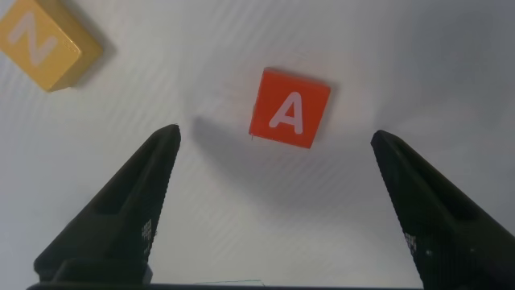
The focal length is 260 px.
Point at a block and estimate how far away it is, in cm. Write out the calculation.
Pixel: (47, 43)
Edge pixels: (21, 67), (71, 15)
Size in pixels = √((71 - 21)² + (67 - 15)²) = 72 px
True size ≈ 3.2 cm
Depth = focal length · true size / size in pixels = 260 · 3.2 / 72 = 11.6 cm
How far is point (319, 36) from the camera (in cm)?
11.8
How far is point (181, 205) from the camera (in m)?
0.157
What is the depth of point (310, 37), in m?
0.118
